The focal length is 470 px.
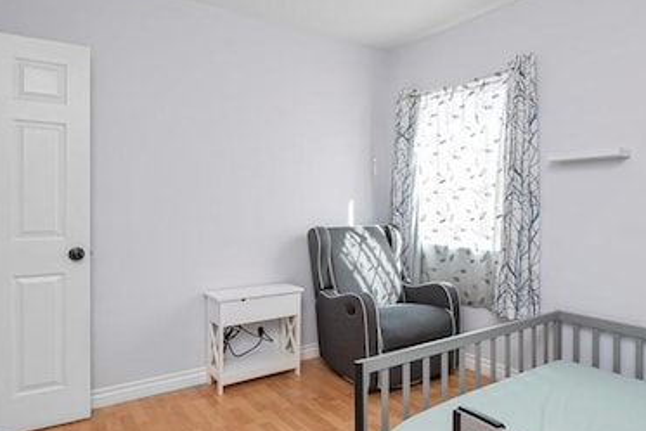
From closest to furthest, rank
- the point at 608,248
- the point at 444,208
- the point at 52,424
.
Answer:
the point at 608,248
the point at 52,424
the point at 444,208

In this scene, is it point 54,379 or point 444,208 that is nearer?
point 54,379

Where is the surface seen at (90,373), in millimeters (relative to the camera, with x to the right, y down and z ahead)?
(-1290, 904, 2994)

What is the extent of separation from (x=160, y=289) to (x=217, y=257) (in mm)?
410

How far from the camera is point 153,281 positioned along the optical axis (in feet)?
10.7

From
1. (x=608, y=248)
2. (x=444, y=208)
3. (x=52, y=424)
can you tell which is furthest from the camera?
(x=444, y=208)

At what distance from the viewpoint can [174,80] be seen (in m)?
3.30

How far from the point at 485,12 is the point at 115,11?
2376 mm

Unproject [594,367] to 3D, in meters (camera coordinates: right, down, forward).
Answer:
(1.38, 0.77, 2.19)

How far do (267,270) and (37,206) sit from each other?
1.45 meters

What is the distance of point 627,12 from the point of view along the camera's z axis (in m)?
2.27

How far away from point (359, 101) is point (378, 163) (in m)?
0.56

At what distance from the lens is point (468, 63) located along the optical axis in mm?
3311

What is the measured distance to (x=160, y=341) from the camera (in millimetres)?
3265

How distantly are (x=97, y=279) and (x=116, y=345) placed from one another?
42 cm

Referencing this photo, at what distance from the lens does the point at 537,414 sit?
5.65 feet

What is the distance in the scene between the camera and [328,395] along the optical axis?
3.05m

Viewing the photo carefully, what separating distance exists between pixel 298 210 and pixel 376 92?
129cm

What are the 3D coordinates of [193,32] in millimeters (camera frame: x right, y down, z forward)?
(-828, -1231, 3336)

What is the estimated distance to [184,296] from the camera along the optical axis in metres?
3.34

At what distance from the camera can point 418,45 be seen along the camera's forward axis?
3794mm

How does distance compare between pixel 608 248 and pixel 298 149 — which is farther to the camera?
pixel 298 149

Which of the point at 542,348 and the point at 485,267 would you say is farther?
the point at 485,267
